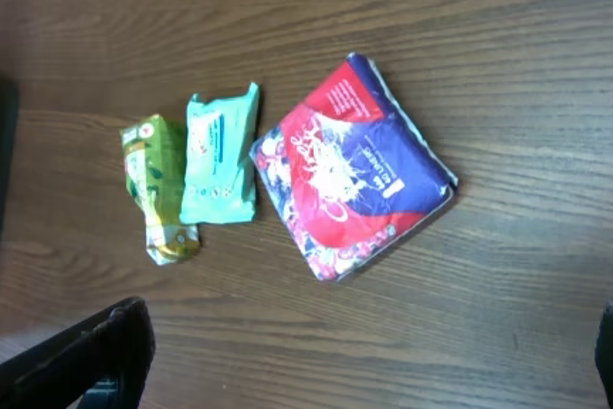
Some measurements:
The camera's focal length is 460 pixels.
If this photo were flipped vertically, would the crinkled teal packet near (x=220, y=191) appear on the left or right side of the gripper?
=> left
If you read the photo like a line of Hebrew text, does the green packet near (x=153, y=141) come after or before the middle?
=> after
